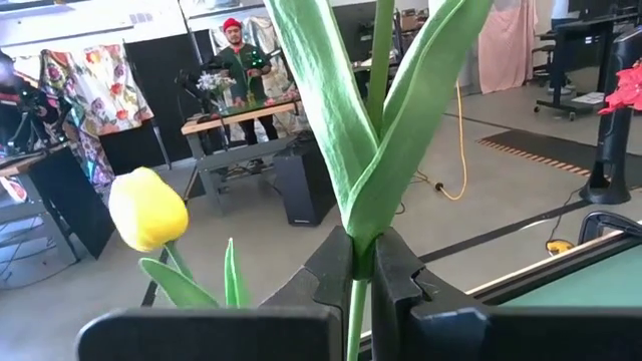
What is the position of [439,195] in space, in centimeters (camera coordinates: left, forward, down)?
(-90.8, 254.3, 8.9)

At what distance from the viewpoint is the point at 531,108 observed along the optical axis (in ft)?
13.437

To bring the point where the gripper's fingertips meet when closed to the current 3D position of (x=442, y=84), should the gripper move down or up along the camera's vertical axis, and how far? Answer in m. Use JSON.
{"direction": "up", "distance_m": 0.047}

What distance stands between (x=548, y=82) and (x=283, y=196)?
4906 millimetres

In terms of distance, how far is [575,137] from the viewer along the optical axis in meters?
3.054

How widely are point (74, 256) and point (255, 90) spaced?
2.017m

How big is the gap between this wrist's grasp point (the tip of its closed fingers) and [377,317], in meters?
0.035

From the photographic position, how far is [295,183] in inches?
91.55

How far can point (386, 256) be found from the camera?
81 mm

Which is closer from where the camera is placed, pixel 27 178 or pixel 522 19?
pixel 27 178

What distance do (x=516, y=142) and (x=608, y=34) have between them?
148.4cm

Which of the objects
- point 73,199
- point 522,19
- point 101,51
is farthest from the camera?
point 522,19

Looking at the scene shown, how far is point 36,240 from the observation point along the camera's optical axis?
270.0 cm

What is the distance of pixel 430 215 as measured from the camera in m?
2.290

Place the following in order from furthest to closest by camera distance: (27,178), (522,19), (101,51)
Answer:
(522,19)
(101,51)
(27,178)

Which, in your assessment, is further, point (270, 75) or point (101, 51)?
point (101, 51)

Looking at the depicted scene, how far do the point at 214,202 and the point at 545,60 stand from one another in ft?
17.746

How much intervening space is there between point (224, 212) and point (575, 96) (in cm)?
425.1

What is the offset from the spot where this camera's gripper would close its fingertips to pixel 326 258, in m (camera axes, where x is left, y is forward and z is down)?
(0.009, -0.030, -0.001)

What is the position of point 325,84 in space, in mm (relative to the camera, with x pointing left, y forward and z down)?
(0, 96, -29)

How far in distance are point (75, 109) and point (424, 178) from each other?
14.137ft

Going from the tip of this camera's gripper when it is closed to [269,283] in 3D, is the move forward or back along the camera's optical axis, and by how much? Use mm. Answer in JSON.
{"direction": "forward", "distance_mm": 1794}

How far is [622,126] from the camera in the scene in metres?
1.929

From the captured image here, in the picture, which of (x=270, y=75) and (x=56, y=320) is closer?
(x=56, y=320)

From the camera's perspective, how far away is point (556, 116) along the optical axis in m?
3.657

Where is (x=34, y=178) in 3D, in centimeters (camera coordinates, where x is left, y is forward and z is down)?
(212.6, 236.1, -3.4)

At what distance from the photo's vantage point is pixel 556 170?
8.333 feet
